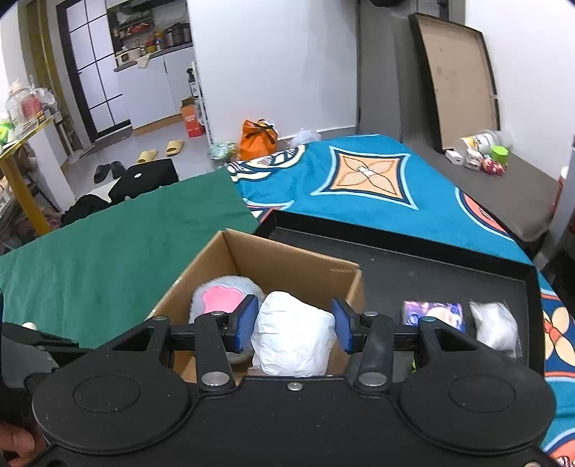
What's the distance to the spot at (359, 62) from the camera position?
52.0 in

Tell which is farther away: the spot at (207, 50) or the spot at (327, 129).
the spot at (327, 129)

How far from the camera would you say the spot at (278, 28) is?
42.7 in

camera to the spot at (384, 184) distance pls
18.7 in

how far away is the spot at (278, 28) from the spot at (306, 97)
17.7 in

